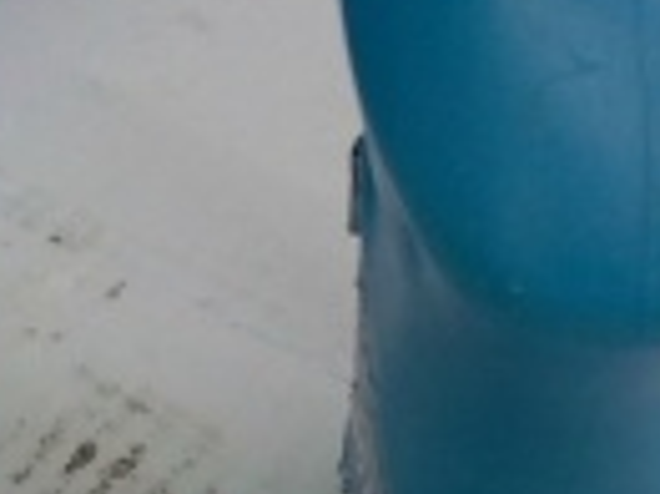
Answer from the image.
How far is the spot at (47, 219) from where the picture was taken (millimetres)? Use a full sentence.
In this image, the depth of the spot at (47, 219) is roughly 343 millimetres.

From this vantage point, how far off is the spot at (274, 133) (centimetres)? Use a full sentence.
In this image, the depth of the spot at (274, 133) is roughly 37.2 centimetres.

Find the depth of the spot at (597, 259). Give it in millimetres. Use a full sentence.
The camera sees the spot at (597, 259) at a depth of 113 millimetres.

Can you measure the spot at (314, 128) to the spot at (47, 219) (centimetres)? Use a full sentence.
From the spot at (314, 128) to the spot at (47, 219) it is 9.4 centimetres.

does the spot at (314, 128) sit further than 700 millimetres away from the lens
no

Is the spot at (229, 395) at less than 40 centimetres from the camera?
yes

